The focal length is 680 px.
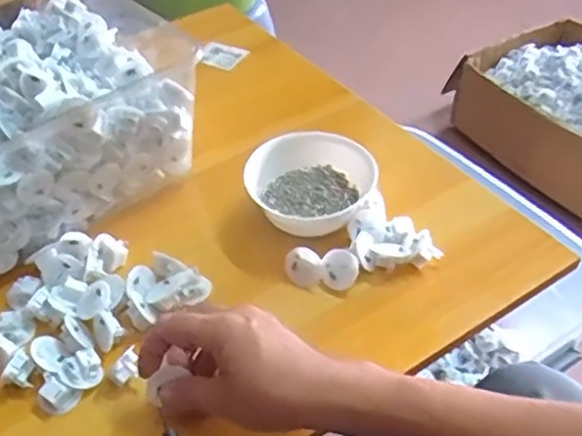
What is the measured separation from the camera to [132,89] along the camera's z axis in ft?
1.936

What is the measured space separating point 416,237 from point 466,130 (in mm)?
870

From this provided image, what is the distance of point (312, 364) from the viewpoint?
1.428ft

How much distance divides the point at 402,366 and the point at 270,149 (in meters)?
0.230

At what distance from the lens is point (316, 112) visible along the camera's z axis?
2.314 feet

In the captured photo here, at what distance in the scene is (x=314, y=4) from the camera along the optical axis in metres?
1.990

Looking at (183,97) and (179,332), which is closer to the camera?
(179,332)

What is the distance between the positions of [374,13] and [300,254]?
161.0 cm

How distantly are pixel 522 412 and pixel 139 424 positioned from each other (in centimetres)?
25.8

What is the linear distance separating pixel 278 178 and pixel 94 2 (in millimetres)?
263

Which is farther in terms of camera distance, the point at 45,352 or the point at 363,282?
the point at 363,282

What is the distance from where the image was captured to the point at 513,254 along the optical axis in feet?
1.966

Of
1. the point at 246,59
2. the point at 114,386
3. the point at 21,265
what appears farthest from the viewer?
the point at 246,59

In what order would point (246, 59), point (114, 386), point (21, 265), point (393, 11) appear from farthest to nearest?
point (393, 11) > point (246, 59) > point (21, 265) > point (114, 386)

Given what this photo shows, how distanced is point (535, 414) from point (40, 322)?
0.371 meters

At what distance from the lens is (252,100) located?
29.67 inches

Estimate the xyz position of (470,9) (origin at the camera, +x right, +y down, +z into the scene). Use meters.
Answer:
(0.526, -0.614, 2.020)

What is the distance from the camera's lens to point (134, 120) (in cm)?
56.8

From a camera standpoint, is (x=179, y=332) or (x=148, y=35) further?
(x=148, y=35)

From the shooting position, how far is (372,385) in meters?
0.409

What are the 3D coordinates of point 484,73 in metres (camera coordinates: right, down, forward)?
(0.383, -0.286, 1.361)

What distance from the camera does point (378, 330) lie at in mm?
560

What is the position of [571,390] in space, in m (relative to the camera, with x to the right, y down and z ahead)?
(0.216, 0.133, 0.534)
